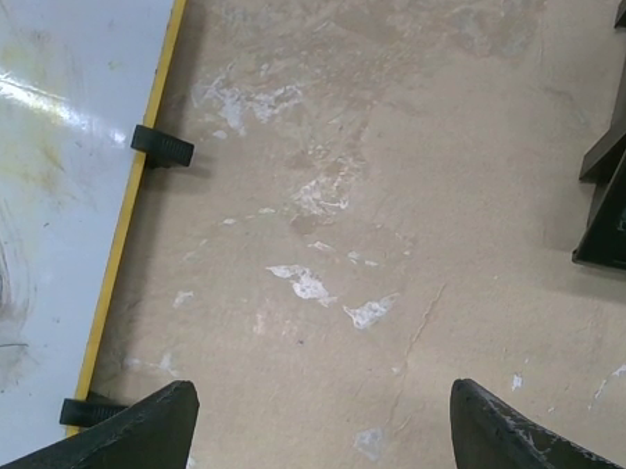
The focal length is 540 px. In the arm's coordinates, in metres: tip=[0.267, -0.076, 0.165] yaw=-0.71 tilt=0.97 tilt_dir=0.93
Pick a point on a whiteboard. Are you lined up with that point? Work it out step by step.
Whiteboard: pixel (34, 61)
Spot straight below the gripper: (362, 384)
Gap right in the picture ~ -0.160 m
Gap up in the picture ~ 0.160 m
Picture right, in the arm's axes = (cos(yaw), sin(yaw)) = (cos(-0.71), sin(-0.71)) = (0.758, -0.652)
Picture up, in the arm's axes = (-sin(yaw), cos(yaw)) = (0.652, 0.758)
Move = gap right * picture right + gap up * picture up = -0.160 * (0.758, -0.652) + 0.160 * (0.652, 0.758) = (-0.017, 0.226) m
New position = tip + move = (0.267, -0.076) + (-0.017, 0.226) = (0.250, 0.150) m
Length of the move = sqrt((-0.017)**2 + 0.226**2) = 0.227 m
Lined up (within 0.02 m)? 0.227 >= 0.02, so no
